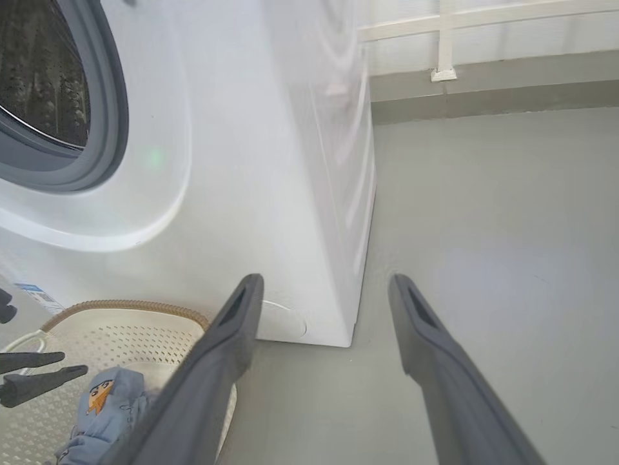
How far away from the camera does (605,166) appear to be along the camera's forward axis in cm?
57.3

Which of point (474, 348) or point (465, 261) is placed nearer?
point (474, 348)

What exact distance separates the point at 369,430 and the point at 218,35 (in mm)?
404

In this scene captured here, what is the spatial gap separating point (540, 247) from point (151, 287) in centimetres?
57.2

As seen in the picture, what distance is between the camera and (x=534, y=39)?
0.826 m

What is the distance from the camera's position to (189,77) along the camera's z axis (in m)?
0.203

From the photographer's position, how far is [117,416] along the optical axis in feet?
1.234

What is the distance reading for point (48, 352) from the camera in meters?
0.399

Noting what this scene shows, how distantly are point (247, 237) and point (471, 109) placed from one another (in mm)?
764

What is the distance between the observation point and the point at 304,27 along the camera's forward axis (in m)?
0.220

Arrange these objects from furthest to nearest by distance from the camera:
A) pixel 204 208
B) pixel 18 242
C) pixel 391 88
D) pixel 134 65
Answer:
pixel 391 88 → pixel 18 242 → pixel 204 208 → pixel 134 65

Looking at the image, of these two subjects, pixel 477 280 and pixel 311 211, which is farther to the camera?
pixel 477 280

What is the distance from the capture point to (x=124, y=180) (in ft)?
1.018

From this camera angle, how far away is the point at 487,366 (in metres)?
0.378

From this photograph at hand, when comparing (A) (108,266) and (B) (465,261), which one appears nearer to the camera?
(A) (108,266)

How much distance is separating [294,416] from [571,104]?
913mm

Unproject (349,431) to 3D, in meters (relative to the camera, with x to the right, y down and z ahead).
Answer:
(0.047, 0.231, 0.366)

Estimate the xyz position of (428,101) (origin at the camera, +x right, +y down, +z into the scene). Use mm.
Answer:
(312, -342, 820)

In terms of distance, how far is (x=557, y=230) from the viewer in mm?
495

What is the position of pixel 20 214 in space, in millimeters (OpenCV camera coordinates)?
(-362, -23, 393)

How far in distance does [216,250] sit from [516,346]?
14.93 inches

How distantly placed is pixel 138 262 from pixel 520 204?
0.612 m

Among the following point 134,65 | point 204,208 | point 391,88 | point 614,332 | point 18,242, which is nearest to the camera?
point 134,65
